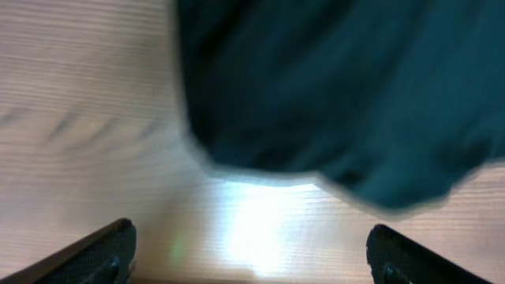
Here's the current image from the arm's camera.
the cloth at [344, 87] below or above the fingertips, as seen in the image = above
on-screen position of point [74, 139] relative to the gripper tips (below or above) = above
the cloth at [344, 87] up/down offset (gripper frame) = up: 3.2 cm
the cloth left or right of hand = right
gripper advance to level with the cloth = 9.1 cm
